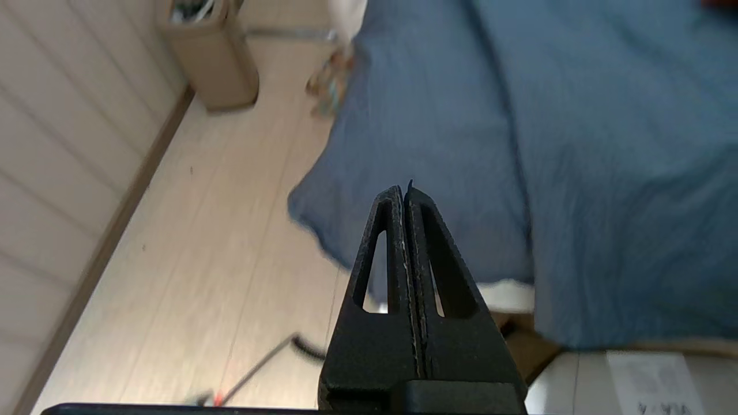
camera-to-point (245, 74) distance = 1.14 meters.
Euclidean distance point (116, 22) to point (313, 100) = 0.57 meters.
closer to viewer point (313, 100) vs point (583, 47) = Point (583, 47).
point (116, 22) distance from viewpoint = 0.93 meters.
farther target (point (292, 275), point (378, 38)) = Point (292, 275).
